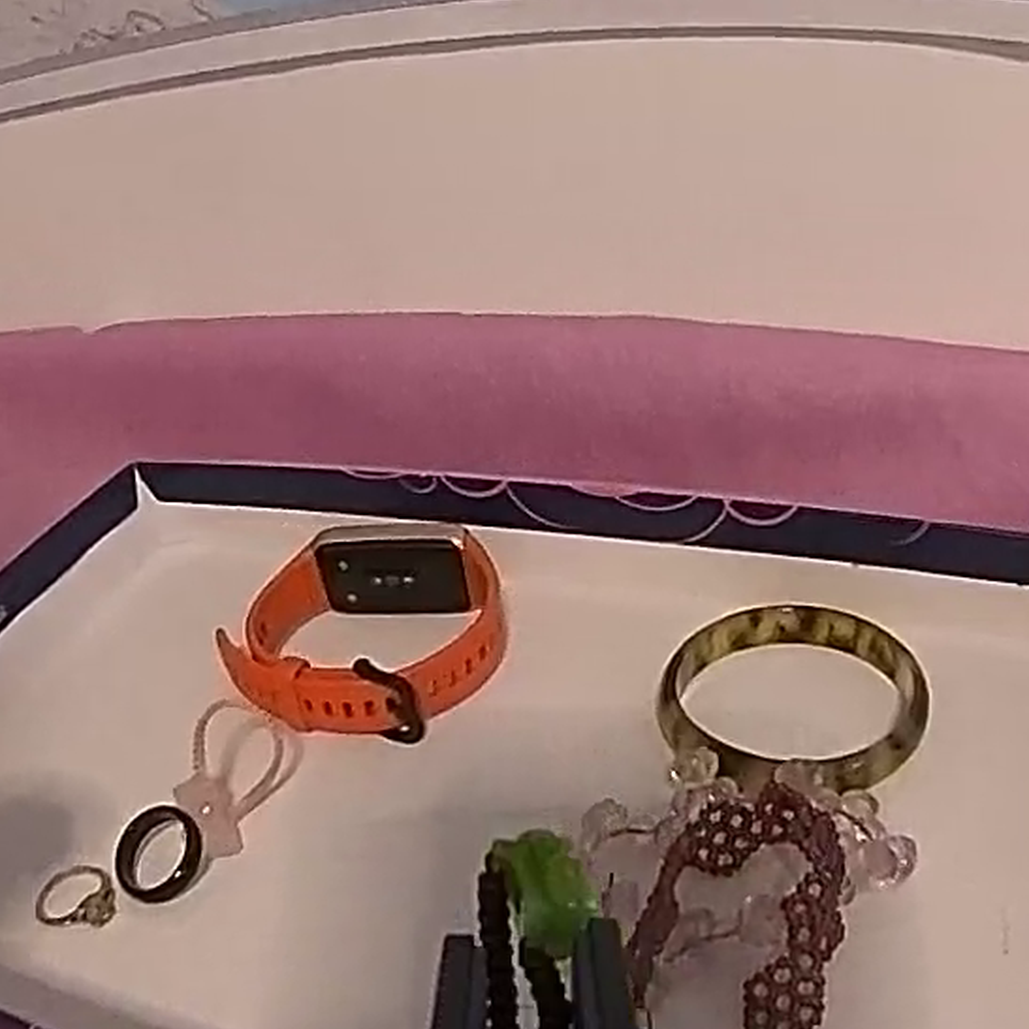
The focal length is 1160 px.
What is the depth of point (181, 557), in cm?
34.6
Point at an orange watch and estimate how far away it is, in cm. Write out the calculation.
Position in the image: (380, 567)
Opposite edges: (284, 724), (471, 538)
Apparent size = sqrt((471 - 284)^2 + (724 - 538)^2) = 264 px
Actual size ≈ 6.8 cm
Distance from the camera = focal length * actual size / apparent size = 1160 * 6.8 / 264 = 29.9 cm
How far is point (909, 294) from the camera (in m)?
0.32
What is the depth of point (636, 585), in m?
0.30
